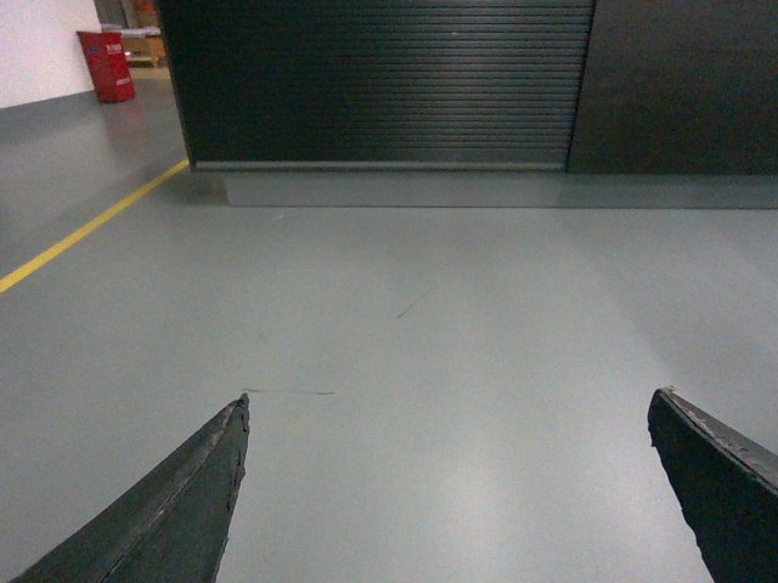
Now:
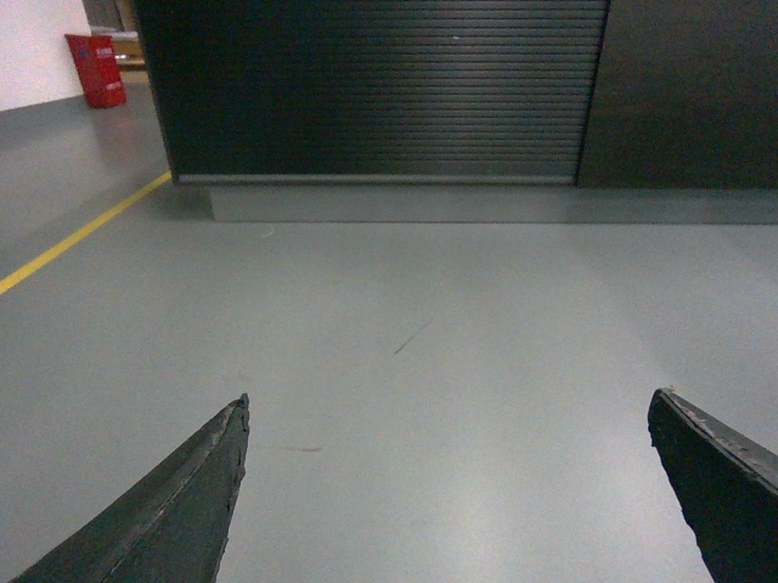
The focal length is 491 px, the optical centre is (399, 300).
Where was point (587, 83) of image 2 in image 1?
[576, 75]
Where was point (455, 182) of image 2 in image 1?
[453, 169]
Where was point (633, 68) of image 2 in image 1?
[619, 61]
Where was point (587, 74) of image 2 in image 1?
[576, 67]
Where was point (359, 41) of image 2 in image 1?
[364, 37]
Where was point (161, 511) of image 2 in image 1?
on the gripper
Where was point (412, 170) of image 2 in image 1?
[413, 157]
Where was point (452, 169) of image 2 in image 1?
[451, 156]
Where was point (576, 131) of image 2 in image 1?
[567, 120]
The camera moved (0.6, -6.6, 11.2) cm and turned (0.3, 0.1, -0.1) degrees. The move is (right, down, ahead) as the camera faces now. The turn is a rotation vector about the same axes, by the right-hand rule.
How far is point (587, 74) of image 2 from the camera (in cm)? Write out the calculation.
In image 1: (576, 67)
Lens distortion: small
Corrected for the turn = (576, 67) rotated by (-0.3, -0.1, 0.1) degrees = (575, 71)
Shift in x = 575 - 587 = -12 px
Pixels from centre = 575 - 399 = 176 px
Depth = (focal length * move right - pixels from centre * move ahead) / shift = (491 * 0.6 - 176 * 11.2) / (-12) = (294.6 - 1971.2) / (-12) = -1676.6 / (-12) = 139.7 cm
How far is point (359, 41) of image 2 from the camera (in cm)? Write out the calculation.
In image 1: (364, 37)
Lens distortion: small
Corrected for the turn = (364, 37) rotated by (-0.3, -0.1, 0.1) degrees = (364, 40)
Shift in x = 364 - 359 = 5 px, too small to triangulate
Depth by eye ≈ 140.8 cm
